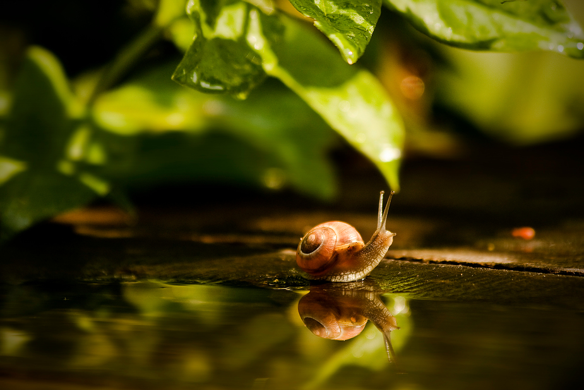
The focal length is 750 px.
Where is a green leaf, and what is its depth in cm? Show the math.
Pixel: (214, 136)
Opposite edges: (95, 119), (327, 151)
Size in pixels = √((327 - 95)² + (151 - 119)²) = 234 px
True size ≈ 9.6 cm
Distance = focal length × true size / size in pixels = 750 × 9.6 / 234 = 30.8 cm
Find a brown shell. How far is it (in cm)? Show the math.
Pixel: (324, 246)
Opposite edges: (298, 265), (352, 226)
Size in pixels = √((352 - 298)² + (265 - 226)²) = 67 px
True size ≈ 1.9 cm
Distance = focal length × true size / size in pixels = 750 × 1.9 / 67 = 21.3 cm
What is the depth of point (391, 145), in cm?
21.1
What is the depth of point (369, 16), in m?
0.175
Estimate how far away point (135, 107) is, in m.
0.299
